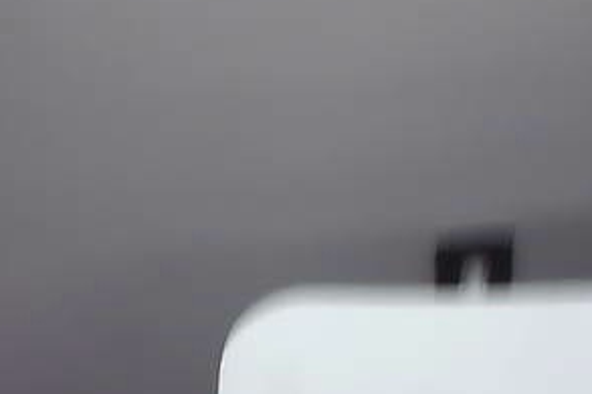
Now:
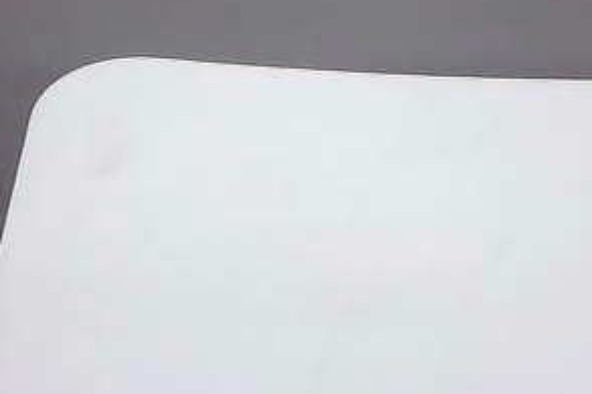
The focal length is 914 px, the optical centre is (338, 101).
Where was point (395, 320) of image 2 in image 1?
out of view
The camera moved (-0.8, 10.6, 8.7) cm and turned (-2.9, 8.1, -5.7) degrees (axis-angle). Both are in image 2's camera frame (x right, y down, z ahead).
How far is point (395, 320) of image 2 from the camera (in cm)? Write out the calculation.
Match in image 1: out of view, so can't triangulate
Depth: about 36.4 cm
